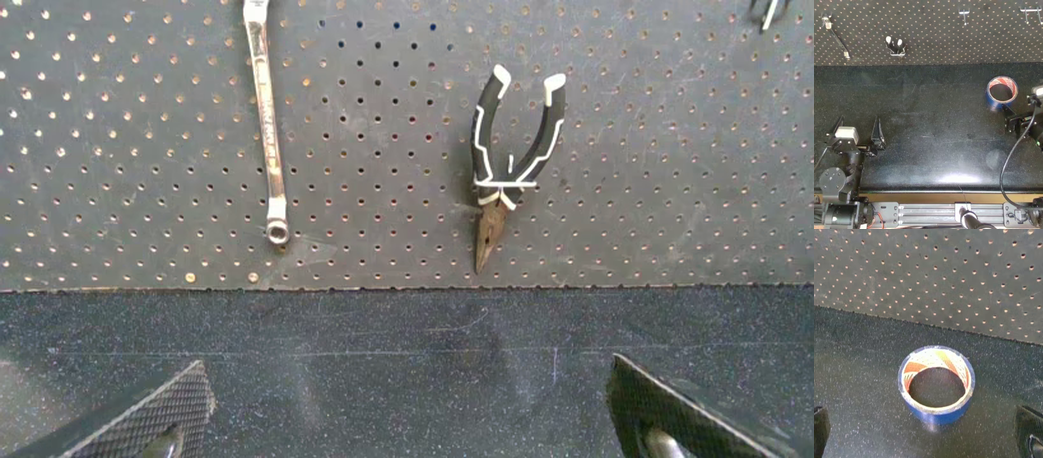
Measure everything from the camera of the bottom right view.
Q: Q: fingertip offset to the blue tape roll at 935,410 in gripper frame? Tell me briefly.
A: Roughly 1.3 centimetres to the right, 9.5 centimetres down and 9.2 centimetres forward.
